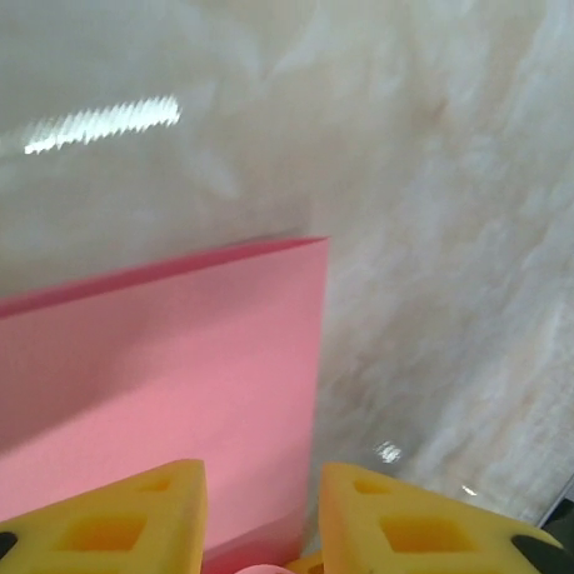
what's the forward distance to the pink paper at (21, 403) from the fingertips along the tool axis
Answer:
approx. 0.008 m
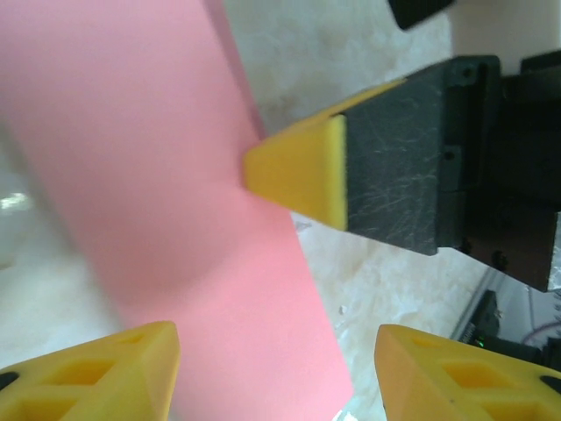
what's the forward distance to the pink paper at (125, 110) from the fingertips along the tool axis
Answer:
approx. 0.067 m
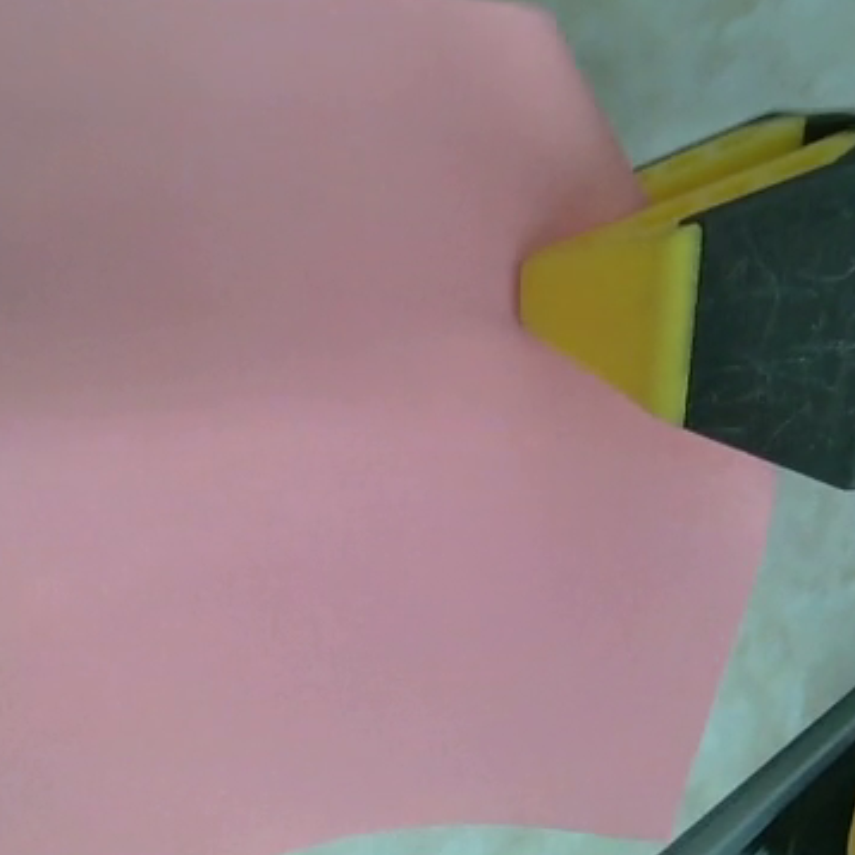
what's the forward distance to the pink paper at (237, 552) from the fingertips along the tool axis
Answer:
approx. 0.114 m
